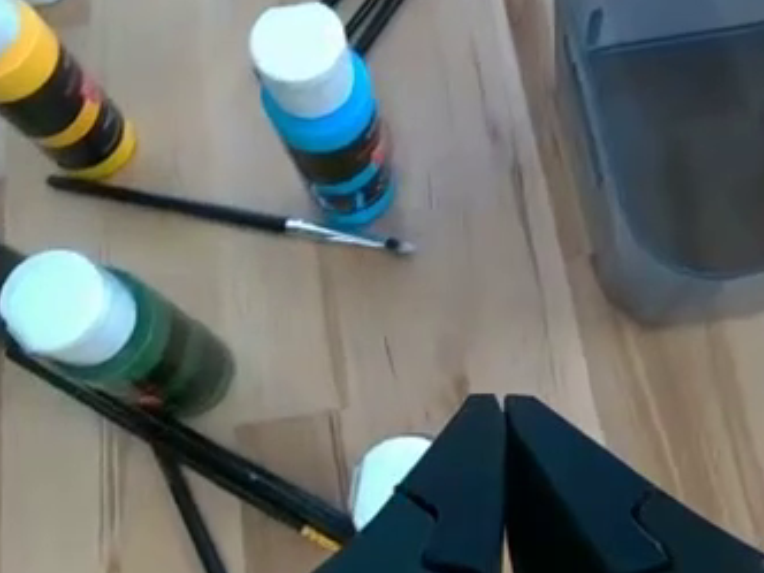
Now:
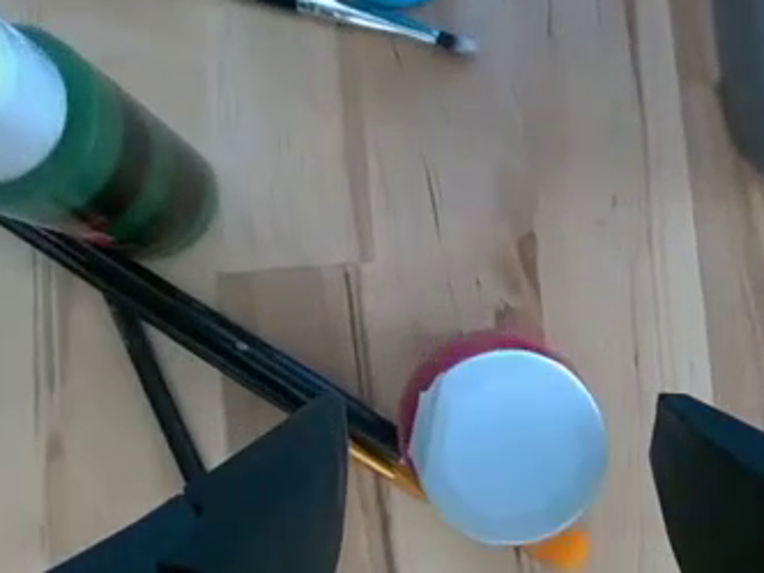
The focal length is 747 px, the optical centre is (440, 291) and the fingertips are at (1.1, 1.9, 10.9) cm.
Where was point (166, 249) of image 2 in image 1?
[197, 410]
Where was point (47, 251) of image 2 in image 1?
[110, 417]
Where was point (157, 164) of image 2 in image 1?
[191, 348]
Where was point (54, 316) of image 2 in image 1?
[114, 466]
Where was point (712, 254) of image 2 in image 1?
[600, 379]
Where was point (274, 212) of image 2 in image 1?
[276, 377]
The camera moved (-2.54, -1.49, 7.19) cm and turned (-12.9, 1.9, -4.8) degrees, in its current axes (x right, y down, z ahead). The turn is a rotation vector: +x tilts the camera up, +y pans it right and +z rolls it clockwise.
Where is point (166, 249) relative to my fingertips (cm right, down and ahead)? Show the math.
Same point in image 1: (197, 410)
Lens distortion: small
With the camera's turn undone = (197, 410) rotated by (12.9, -1.9, 4.8) degrees = (169, 219)
Shift in y = 219 - 249 = -30 px
Pixels from centre = 219 - 291 = -72 px
Depth = (focal length · move down - pixels from centre · move ahead) / shift = (747 · (-1.49) - (-72) · 7.19) / (-30) = (-1113.03 - (-517.68)) / (-30) = -595.35 / (-30) = 19.8 cm
Right of the camera = (x - centre x) · depth / focal length = (166 - 440) · 19.8 / 747 = -7.3 cm
Down from the camera = (y - centre y) · depth / focal length = (249 - 291) · 19.8 / 747 = -1.1 cm
From the fingertips = (right, down, depth) - fingertips = (-7.3, -1.1, 19.8) - (1.1, 1.9, 10.9) = (-8.4, -3.0, 8.9) cm
Between the fingers? no
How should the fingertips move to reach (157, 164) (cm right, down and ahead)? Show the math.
Same point in image 1: (191, 348)
Lens distortion: small
With the camera's turn undone = (191, 348) rotated by (12.9, -1.9, 4.8) degrees = (163, 156)
Shift in y = 156 - 164 = -8 px, too small to triangulate
Depth ≈ 16.5 cm
Right of the camera = (x - centre x) · depth / focal length = (157 - 440) · 16.5 / 747 = -6.3 cm
Down from the camera = (y - centre y) · depth / focal length = (164 - 291) · 16.5 / 747 = -2.8 cm
From the fingertips = (right, down, depth) - fingertips = (-6.3, -2.8, 16.5) - (1.1, 1.9, 10.9) = (-7.4, -4.7, 5.6) cm
Between the fingers? no
